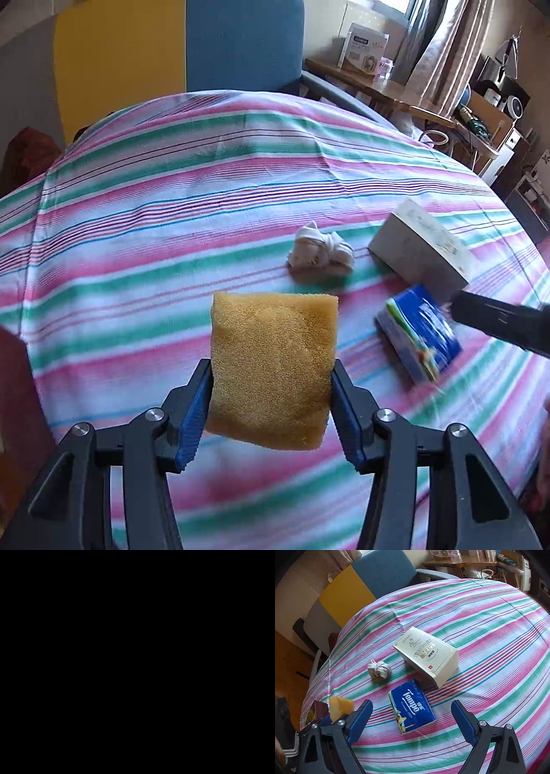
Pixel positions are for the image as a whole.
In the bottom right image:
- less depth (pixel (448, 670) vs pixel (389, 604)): Pixel (448, 670).
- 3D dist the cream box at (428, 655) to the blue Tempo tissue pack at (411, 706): 7.3 cm.
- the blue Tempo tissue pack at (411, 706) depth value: 14.4 cm.
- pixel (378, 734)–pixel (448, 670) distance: 17.0 cm.
